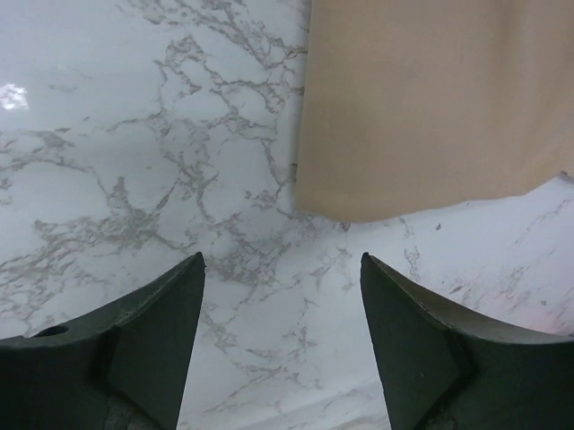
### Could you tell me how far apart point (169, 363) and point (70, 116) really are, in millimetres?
92

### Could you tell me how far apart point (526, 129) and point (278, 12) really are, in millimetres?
184

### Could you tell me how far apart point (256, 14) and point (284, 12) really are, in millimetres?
12

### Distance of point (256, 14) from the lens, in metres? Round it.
0.13

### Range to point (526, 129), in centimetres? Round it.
23

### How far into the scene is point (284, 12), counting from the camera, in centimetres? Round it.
14

